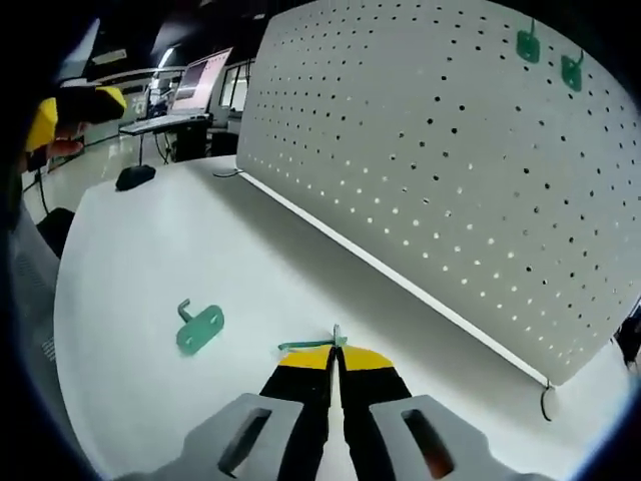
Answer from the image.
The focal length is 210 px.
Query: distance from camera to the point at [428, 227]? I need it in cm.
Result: Close to 20.1 cm.
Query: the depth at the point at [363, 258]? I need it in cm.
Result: About 26.6 cm.
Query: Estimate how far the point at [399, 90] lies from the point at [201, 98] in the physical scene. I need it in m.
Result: My estimate is 0.647 m.
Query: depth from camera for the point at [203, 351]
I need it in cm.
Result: 11.8 cm or so.
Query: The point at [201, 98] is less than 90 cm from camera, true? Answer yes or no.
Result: yes
